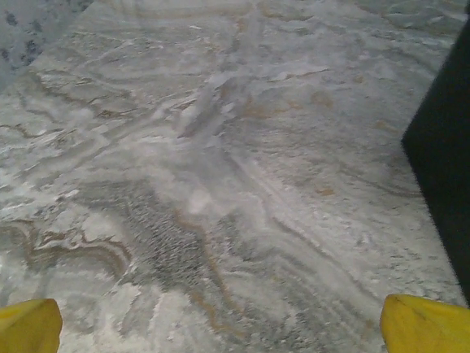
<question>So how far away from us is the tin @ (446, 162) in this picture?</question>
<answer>141 millimeters</answer>
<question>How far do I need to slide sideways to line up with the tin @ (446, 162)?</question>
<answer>right 102 millimeters</answer>
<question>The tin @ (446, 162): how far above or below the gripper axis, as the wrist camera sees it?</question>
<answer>up 24 millimeters</answer>
